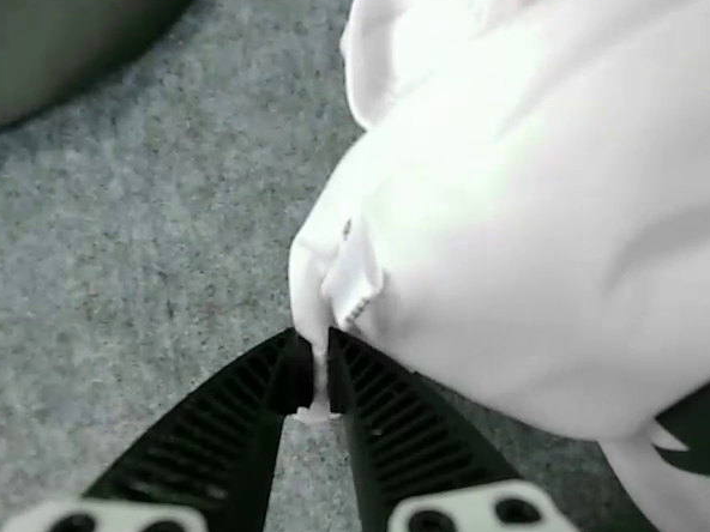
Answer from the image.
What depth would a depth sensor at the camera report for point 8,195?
14.7 centimetres
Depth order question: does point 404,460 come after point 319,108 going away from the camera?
No
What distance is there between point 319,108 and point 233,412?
7.3 centimetres
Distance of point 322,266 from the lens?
12.7 centimetres
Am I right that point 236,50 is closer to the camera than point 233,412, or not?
No
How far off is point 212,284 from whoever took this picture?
14.0 centimetres
